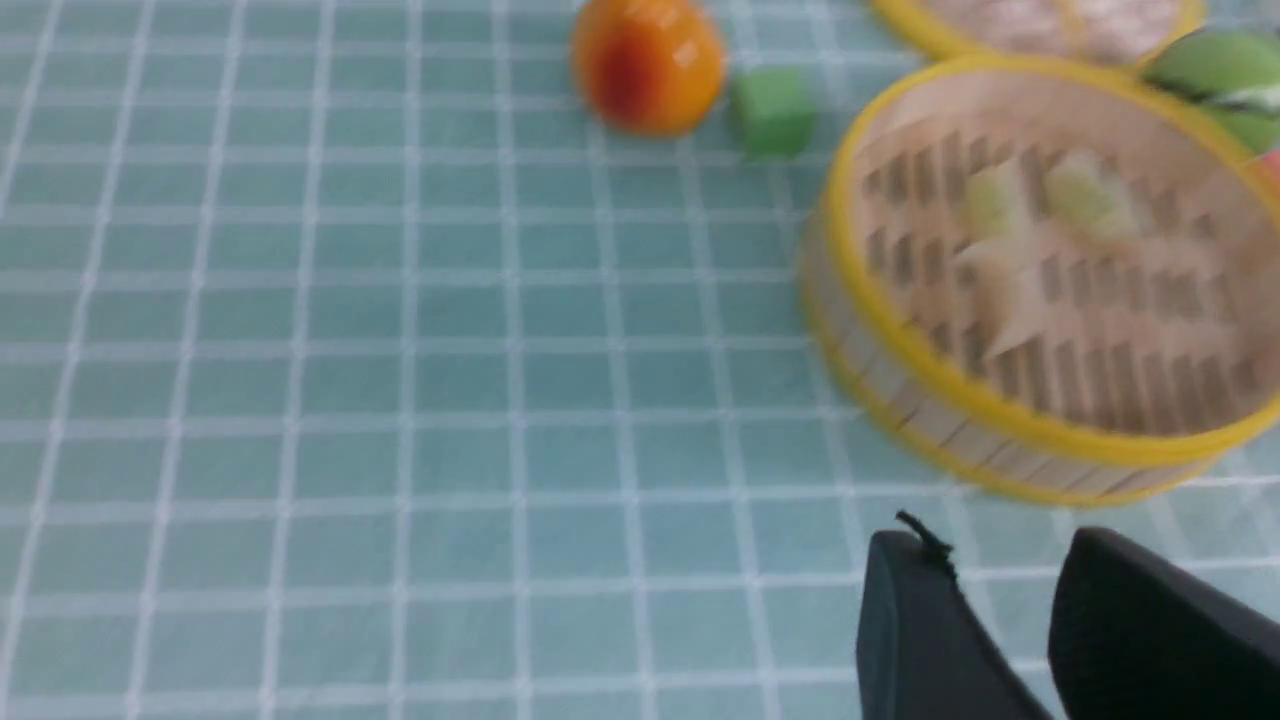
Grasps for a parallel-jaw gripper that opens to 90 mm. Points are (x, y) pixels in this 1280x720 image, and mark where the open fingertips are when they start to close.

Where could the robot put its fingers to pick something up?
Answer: [[1056, 150], [1131, 259]]

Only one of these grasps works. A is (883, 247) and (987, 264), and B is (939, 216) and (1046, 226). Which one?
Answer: B

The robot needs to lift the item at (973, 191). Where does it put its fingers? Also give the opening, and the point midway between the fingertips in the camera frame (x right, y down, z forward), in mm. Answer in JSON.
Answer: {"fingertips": [[950, 221], [1042, 229]], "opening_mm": 45, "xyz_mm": [170, -71, 440]}

